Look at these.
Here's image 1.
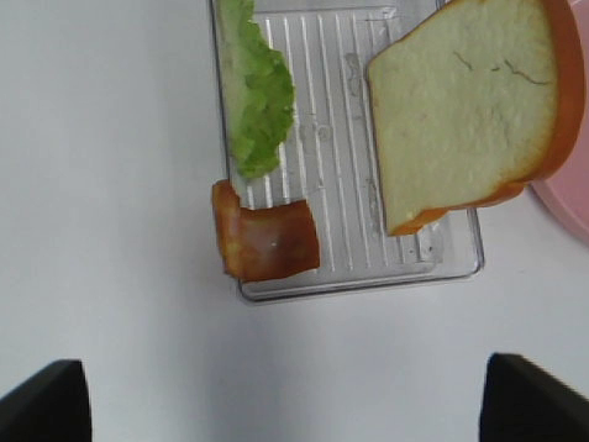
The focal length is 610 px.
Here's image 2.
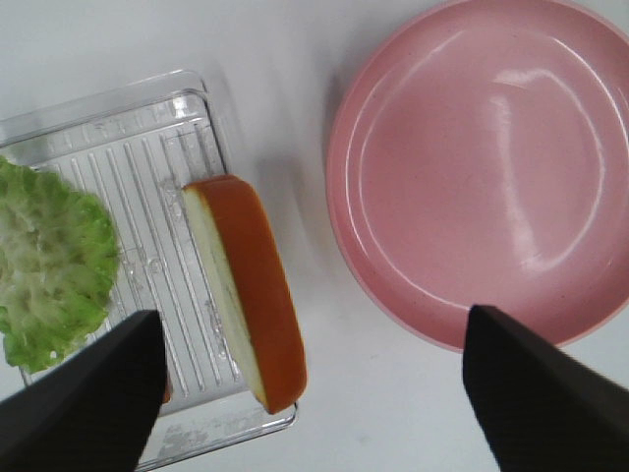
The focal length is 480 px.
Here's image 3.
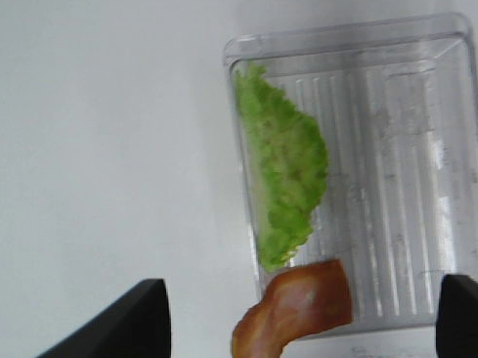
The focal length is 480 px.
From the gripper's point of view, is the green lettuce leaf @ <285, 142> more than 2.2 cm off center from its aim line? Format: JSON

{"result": false}

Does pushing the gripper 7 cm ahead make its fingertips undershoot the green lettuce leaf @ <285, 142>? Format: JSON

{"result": true}

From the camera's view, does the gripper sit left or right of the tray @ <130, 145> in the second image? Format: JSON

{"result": "right"}

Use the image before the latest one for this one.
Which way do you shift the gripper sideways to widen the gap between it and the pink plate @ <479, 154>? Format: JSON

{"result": "left"}

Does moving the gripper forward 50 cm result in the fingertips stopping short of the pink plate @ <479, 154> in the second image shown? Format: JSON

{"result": false}

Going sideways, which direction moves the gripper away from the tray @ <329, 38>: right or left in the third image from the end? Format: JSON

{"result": "left"}

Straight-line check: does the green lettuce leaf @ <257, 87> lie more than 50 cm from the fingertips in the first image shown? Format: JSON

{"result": false}

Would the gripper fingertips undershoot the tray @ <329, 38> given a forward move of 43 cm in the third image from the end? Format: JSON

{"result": false}

